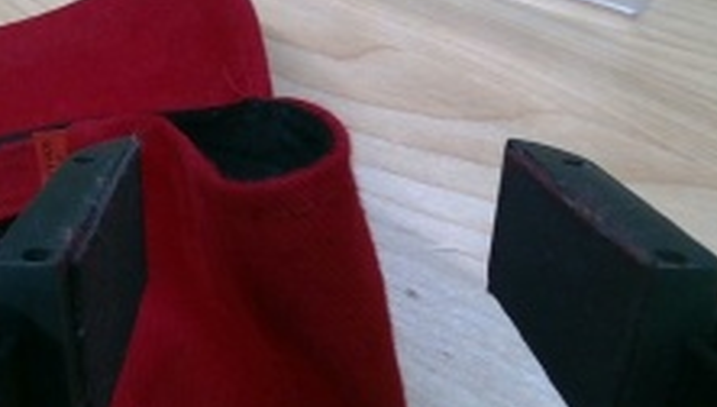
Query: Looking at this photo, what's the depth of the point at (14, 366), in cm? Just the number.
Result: 6.8
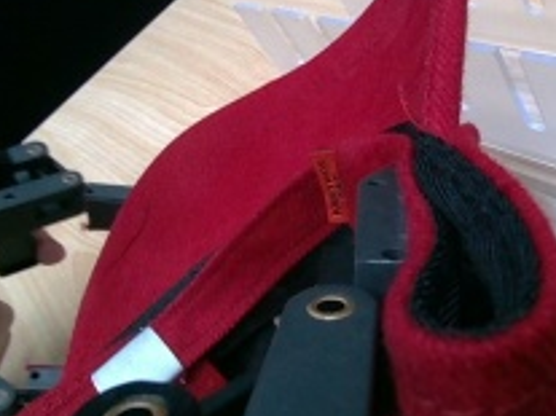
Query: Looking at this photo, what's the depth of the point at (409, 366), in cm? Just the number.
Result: 6.2
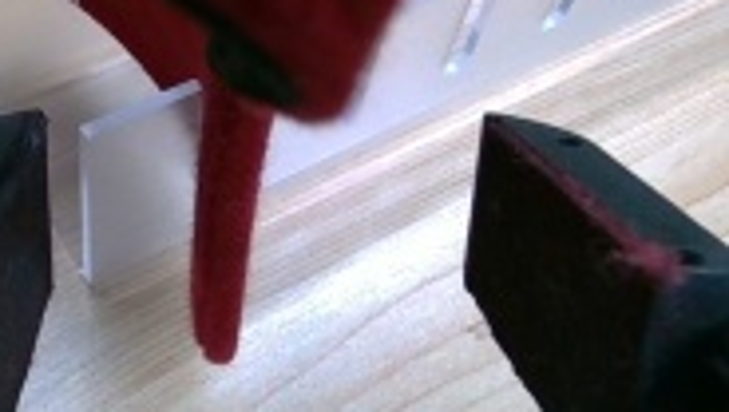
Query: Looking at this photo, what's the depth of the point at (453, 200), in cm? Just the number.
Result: 29.1
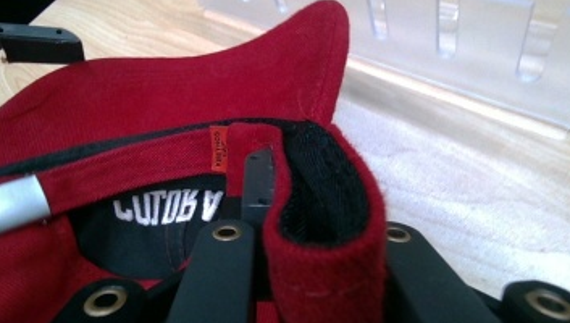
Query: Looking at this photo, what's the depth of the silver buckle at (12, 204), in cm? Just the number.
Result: 14.3
